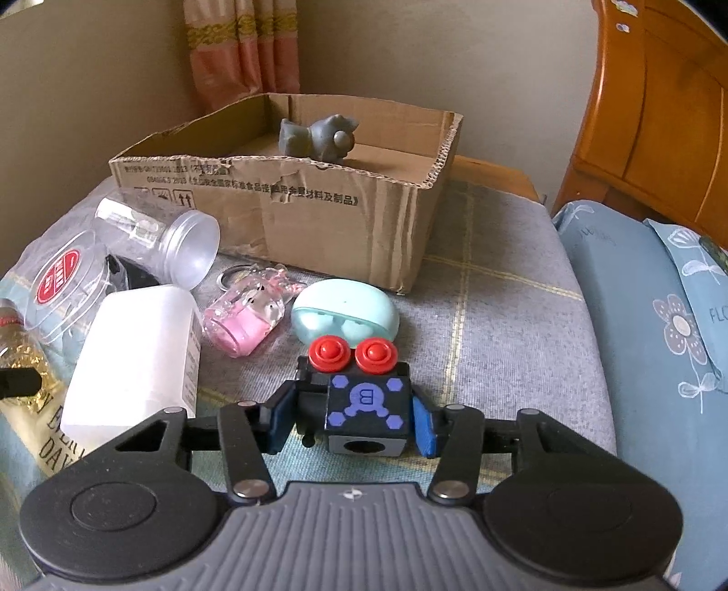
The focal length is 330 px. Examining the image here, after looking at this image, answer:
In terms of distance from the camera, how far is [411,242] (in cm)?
18.0

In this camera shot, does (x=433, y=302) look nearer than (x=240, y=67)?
Yes

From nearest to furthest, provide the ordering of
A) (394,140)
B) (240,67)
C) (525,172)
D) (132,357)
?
(132,357), (394,140), (240,67), (525,172)

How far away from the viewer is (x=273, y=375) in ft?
0.572

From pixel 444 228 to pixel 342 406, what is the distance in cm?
20.5

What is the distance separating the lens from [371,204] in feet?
0.564

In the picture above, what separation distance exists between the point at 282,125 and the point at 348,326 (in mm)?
221

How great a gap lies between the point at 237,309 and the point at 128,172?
0.529 feet

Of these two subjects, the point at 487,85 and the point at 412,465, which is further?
the point at 487,85

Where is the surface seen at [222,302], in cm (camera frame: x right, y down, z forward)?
(-6.8, -0.5, 17.1)

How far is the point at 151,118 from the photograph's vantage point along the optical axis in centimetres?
55.3

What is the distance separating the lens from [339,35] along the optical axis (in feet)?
2.272

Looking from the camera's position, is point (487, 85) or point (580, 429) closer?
point (580, 429)

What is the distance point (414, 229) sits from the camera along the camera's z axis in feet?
0.572

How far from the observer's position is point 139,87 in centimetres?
48.2

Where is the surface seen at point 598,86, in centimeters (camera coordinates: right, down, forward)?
(51.2, -46.9, 44.1)

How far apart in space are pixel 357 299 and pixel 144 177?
0.607ft

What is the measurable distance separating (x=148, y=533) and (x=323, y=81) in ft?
3.393

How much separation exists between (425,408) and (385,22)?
942mm

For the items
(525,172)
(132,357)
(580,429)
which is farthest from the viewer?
(525,172)

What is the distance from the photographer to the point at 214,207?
0.207m

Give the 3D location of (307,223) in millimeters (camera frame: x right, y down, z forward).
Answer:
(-26, -52, 194)

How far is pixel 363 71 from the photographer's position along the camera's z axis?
754mm
